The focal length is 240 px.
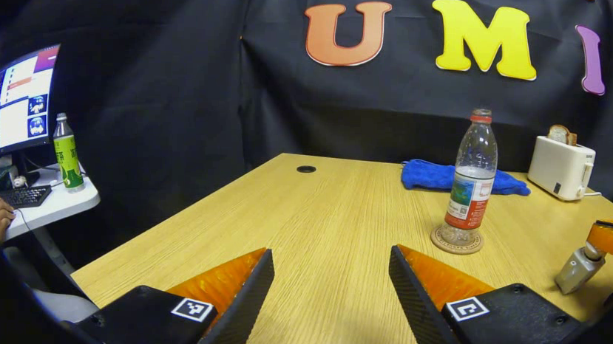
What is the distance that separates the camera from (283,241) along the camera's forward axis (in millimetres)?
314

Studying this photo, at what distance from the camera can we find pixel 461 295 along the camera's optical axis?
0.077m

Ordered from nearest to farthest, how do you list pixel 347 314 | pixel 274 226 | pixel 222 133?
pixel 347 314 → pixel 274 226 → pixel 222 133

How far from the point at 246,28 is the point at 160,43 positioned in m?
0.348

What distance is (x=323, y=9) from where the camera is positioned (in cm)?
62.8

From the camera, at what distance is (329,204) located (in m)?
0.426

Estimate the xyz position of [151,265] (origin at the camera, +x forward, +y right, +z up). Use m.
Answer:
(0.232, -0.201, -0.137)

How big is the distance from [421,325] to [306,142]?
2.418 ft

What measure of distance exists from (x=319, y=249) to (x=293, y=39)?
749 millimetres

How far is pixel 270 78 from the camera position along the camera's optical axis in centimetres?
76.3

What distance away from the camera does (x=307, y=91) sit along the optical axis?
0.720 m

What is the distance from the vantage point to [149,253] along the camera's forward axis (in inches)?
10.03

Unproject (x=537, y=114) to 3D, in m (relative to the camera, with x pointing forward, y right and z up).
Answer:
(0.436, 0.693, 0.188)

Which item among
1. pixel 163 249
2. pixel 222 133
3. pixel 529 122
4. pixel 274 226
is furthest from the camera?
pixel 222 133

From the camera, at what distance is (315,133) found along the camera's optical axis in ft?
2.482

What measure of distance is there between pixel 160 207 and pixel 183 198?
3.85 inches

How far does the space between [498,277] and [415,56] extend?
657 millimetres

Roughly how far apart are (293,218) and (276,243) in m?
0.074

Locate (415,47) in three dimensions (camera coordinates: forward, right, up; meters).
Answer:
(0.549, 0.310, 0.415)

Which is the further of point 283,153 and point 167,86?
point 283,153

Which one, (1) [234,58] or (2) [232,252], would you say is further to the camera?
(1) [234,58]

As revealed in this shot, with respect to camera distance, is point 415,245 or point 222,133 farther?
point 222,133

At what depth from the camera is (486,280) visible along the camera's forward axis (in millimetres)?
188
